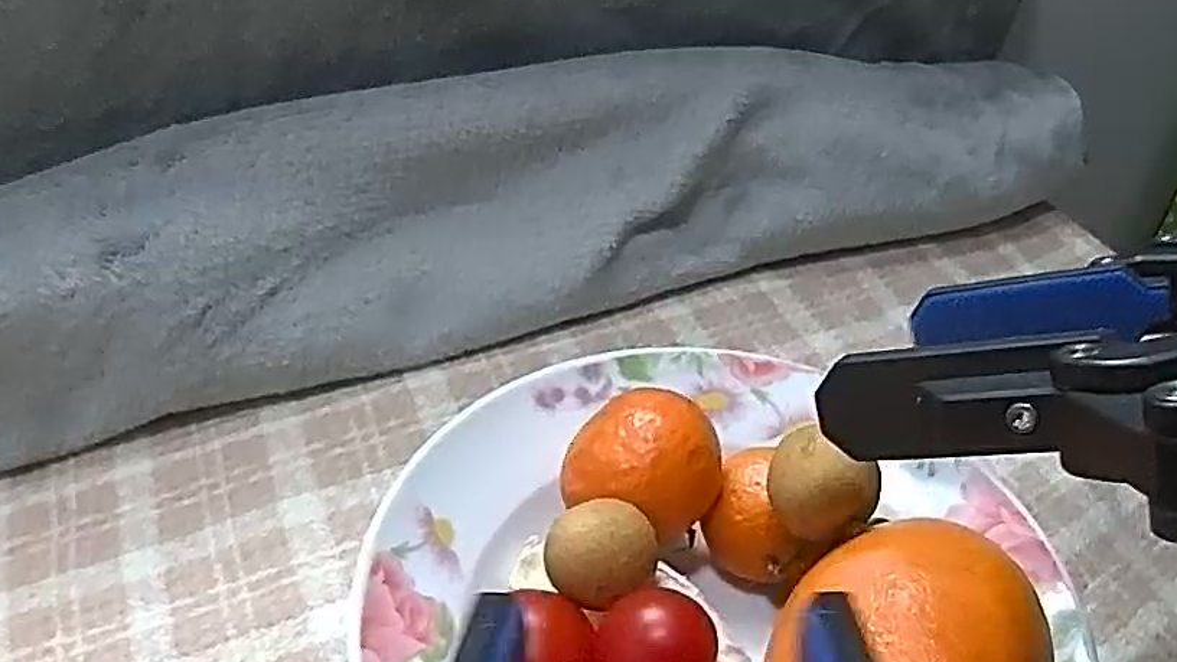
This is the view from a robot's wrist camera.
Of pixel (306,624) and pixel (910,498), pixel (910,498) is higher.
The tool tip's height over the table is 3 inches.
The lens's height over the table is 8 inches.
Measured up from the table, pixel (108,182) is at 3 inches.
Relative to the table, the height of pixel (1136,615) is 0 inches.
